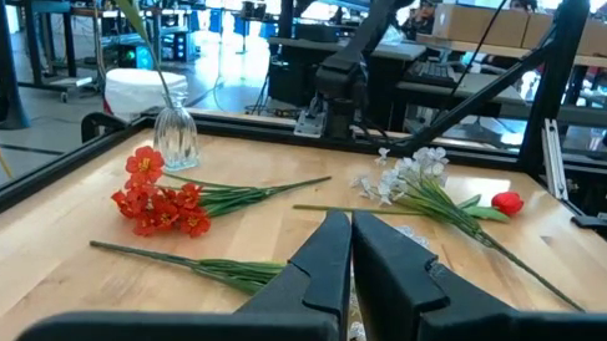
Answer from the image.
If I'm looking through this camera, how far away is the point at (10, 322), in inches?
12

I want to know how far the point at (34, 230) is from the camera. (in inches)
16

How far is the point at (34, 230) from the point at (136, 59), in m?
4.81

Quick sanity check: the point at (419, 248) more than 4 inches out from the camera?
nope

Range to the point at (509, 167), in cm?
75

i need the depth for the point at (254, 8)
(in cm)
455

